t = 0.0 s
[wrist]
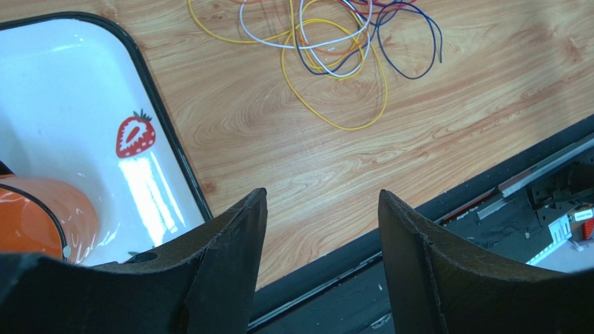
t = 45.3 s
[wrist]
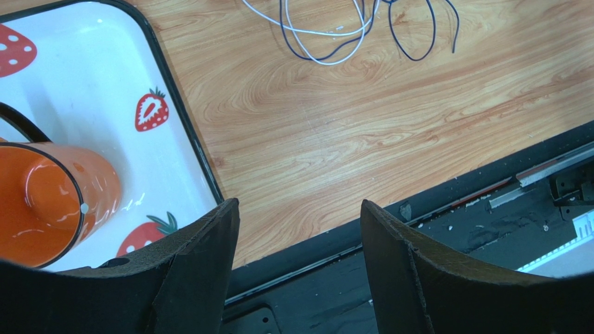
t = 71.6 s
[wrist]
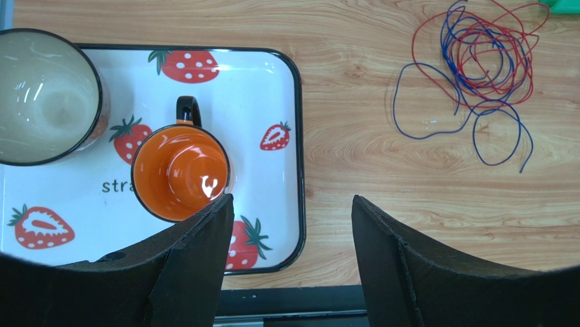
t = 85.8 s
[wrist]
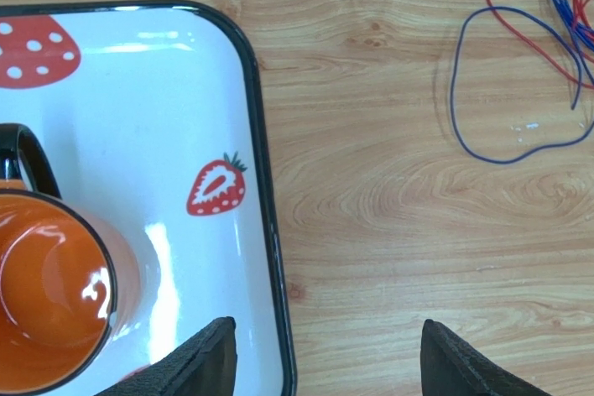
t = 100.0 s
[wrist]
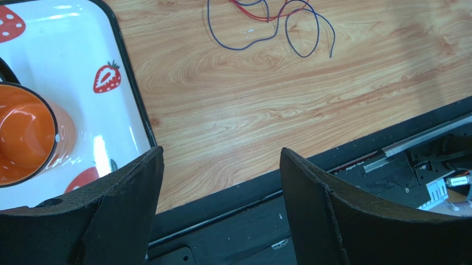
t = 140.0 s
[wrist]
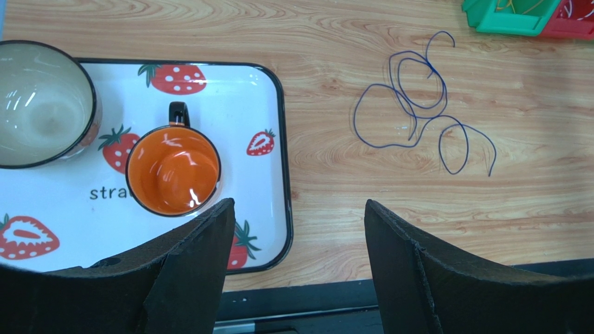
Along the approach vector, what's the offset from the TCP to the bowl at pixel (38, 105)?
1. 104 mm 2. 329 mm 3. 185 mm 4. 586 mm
3

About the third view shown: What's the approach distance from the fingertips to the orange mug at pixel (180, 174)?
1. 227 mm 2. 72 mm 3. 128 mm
3

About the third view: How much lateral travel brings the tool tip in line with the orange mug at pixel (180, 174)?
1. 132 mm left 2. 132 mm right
1

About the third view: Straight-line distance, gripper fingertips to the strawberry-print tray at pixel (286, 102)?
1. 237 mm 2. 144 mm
1

